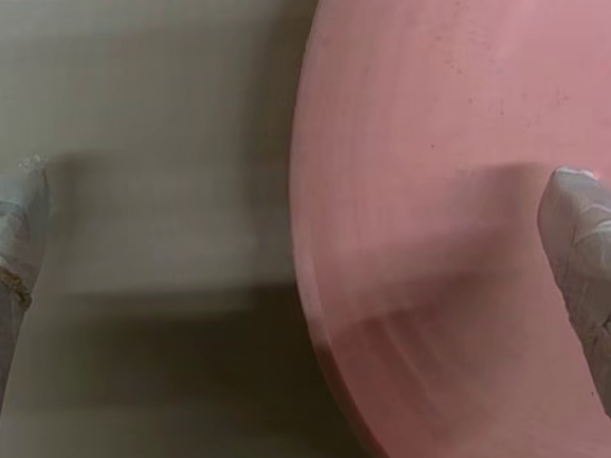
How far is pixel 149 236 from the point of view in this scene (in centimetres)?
14.8

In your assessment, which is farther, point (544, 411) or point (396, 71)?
point (544, 411)

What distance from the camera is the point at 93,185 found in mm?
142

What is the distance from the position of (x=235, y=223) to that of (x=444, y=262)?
45mm

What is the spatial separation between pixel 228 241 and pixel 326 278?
0.024 metres

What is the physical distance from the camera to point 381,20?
13.4cm

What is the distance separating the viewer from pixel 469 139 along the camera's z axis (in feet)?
0.495

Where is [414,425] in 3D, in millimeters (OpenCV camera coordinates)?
(23, 41, 154)

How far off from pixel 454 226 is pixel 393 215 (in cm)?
1.6

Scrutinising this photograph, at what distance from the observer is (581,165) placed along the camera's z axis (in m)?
0.157

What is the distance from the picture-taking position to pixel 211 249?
0.498ft

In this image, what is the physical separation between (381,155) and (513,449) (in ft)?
0.246

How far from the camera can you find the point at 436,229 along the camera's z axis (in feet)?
0.508

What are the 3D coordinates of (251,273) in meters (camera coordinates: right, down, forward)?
(-0.012, 0.010, 0.155)

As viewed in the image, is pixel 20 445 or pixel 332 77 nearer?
pixel 332 77

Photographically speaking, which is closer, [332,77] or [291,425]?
[332,77]

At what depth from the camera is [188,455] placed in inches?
6.68

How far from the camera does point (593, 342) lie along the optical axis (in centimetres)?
11.9

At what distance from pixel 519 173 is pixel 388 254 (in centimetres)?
3.3

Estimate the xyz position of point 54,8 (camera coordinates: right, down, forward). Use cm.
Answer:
(-4.6, -4.1, 12.9)

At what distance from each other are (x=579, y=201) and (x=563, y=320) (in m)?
0.047
